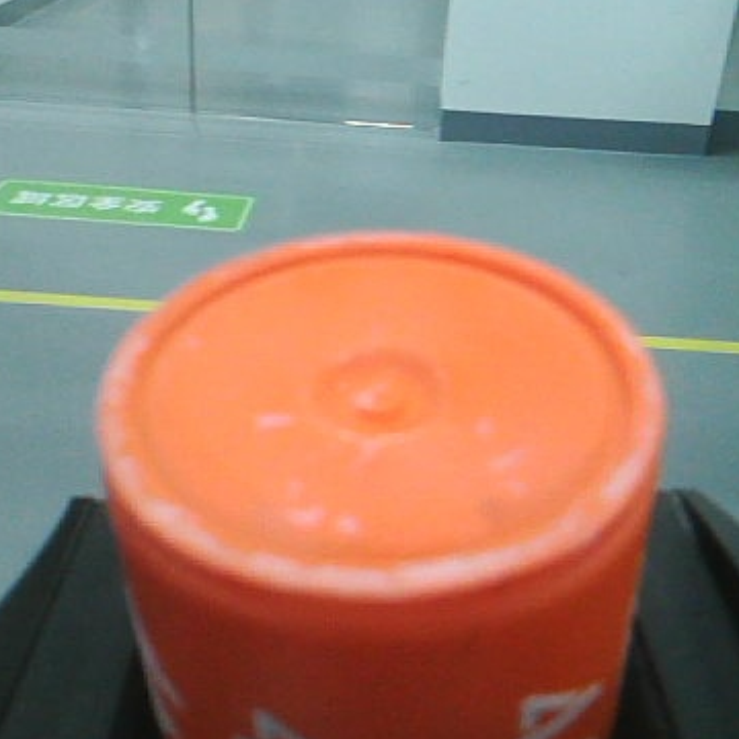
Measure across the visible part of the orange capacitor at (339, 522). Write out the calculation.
True span ≈ 4.1 cm
Edge pixels: (111, 522), (649, 522)
Span in pixels = 649 − 111 = 538 px
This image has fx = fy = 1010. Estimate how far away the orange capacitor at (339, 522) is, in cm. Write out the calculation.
Distance = focal length × true span / span in pixels = 1010 × 4.1 / 538 = 7.7 cm
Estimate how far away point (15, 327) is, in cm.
222.6
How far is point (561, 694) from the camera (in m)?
0.074
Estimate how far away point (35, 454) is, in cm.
180.2
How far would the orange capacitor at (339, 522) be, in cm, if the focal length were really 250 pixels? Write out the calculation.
Distance = focal length × true span / span in pixels = 250 × 4.1 / 538 = 1.9 cm
